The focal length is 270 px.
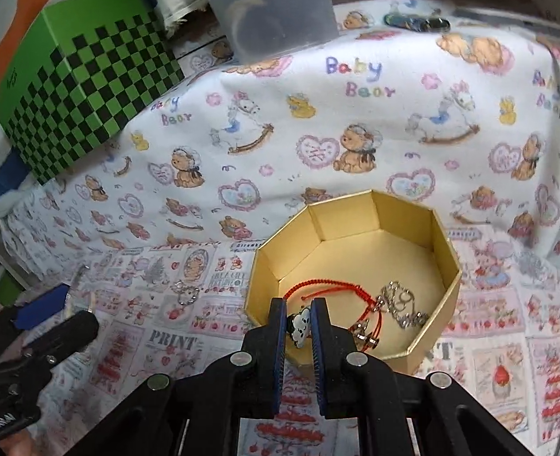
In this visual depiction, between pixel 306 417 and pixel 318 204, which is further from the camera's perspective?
pixel 318 204

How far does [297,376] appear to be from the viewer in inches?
5.71

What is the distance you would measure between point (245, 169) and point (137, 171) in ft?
0.35

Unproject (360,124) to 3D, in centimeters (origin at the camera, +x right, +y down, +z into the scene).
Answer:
(4.8, -6.3, 15.1)

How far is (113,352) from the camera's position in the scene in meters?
0.20

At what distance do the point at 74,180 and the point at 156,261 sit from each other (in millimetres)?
139

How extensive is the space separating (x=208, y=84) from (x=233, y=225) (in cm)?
12.8

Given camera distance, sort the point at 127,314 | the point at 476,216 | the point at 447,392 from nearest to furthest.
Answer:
the point at 447,392
the point at 476,216
the point at 127,314

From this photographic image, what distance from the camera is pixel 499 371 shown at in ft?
0.33

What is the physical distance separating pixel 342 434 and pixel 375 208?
5.96 inches

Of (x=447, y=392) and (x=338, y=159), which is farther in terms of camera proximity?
(x=338, y=159)

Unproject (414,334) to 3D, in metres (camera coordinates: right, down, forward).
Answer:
(0.076, 0.060, 0.132)

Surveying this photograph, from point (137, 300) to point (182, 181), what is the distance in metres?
0.13

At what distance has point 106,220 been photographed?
0.930 feet

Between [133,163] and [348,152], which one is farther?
[133,163]

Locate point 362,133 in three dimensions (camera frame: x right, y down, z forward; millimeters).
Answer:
(50, -59, 157)

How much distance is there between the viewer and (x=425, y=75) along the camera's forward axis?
113 mm

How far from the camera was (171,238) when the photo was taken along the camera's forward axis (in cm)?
28.4

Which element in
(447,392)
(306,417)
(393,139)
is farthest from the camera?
(393,139)

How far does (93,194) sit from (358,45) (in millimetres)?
290

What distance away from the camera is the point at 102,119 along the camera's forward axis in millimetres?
161

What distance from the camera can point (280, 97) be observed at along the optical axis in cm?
15.0

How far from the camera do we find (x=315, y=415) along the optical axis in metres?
0.12
